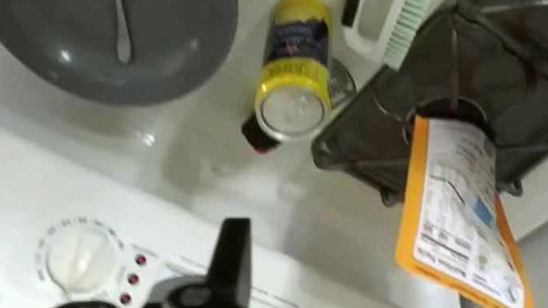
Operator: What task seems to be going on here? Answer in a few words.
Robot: Handling objects on a stovetop
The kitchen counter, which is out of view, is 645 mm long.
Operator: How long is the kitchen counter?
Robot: 645 mm long
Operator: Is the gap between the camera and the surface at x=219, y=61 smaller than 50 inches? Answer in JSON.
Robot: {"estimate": true}
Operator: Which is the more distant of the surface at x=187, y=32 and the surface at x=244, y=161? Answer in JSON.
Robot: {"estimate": "surface at x=244, y=161"}
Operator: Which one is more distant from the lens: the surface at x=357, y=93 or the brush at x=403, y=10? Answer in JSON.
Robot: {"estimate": "surface at x=357, y=93"}
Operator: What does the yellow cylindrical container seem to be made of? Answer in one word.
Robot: Metal
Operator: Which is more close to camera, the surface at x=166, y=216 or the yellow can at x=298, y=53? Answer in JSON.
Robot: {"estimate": "yellow can at x=298, y=53"}
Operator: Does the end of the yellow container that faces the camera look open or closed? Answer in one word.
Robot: Closed
